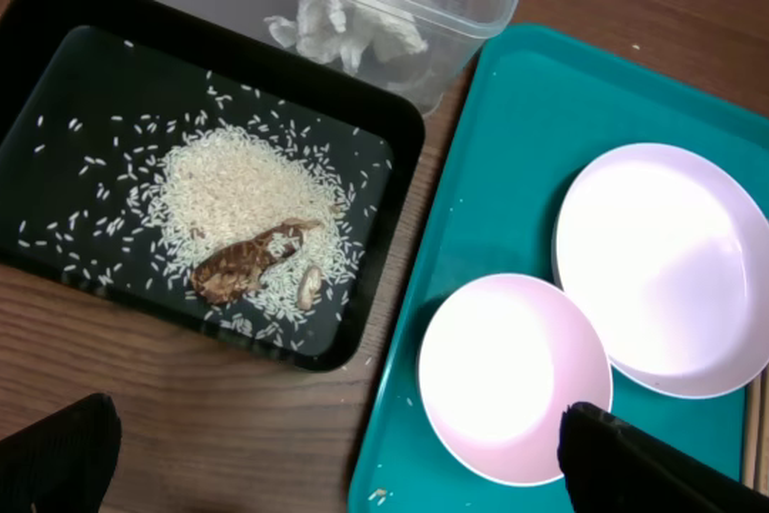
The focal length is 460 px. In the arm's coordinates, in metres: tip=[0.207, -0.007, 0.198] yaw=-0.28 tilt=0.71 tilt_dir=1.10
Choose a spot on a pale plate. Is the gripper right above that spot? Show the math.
Pale plate: at (671, 271)
Spot straight below the gripper: (286, 386)
Gap right in the picture ≈ 0.284 m
Gap up in the picture ≈ 0.085 m
Picture right, in the arm's axes = (cos(yaw), sin(yaw)) = (cos(-0.28), sin(-0.28)) = (0.961, -0.276)
Picture up, in the arm's axes = (-sin(yaw), cos(yaw)) = (0.276, 0.961)
Move = gap right × picture right + gap up × picture up = 0.284 × (0.961, -0.276) + 0.085 × (0.276, 0.961) = (0.296, 0.003) m
New position = tip + move = (0.207, -0.007) + (0.296, 0.003) = (0.503, -0.004) m
Length of the move = √(0.296² + 0.003²) = 0.296 m
Lined up (within 0.02 m)? 0.296 ≥ 0.02, so no
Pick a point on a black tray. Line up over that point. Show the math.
Black tray: at (60, 70)
Spot straight below the gripper: (286, 386)
Gap right in the picture ≈ -0.162 m
Gap up in the picture ≈ 0.205 m
Picture right, in the arm's axes = (cos(yaw), sin(yaw)) = (cos(-0.28), sin(-0.28)) = (0.961, -0.276)
Picture up, in the arm's axes = (-sin(yaw), cos(yaw)) = (0.276, 0.961)
Move = gap right × picture right + gap up × picture up = -0.162 × (0.961, -0.276) + 0.205 × (0.276, 0.961) = (-0.099, 0.242) m
New position = tip + move = (0.207, -0.007) + (-0.099, 0.242) = (0.108, 0.235) m
Length of the move = √((-0.099)² + 0.242²) = 0.261 m
Already lined up (within 0.02 m)? 0.261 ≥ 0.02, so no
